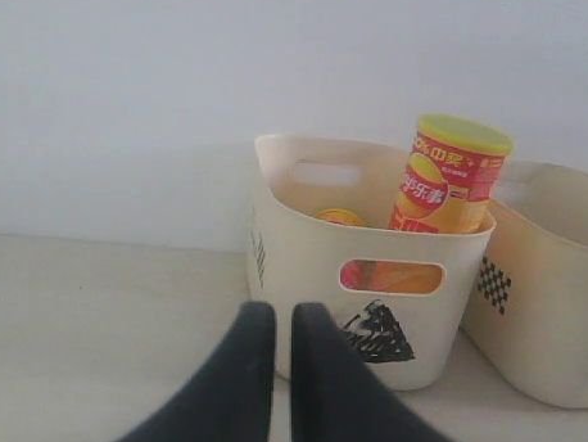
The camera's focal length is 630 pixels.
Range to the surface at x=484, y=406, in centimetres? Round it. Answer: 50 centimeters
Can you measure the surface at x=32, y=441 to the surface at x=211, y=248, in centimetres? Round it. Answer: 32 centimeters
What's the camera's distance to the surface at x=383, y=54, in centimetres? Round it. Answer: 63 centimeters
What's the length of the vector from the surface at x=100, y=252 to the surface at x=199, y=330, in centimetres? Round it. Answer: 18 centimeters
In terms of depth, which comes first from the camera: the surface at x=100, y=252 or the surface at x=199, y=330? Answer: The surface at x=199, y=330
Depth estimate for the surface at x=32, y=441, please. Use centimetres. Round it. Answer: 40 centimeters
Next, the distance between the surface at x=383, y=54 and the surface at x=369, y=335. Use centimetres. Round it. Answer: 30 centimeters
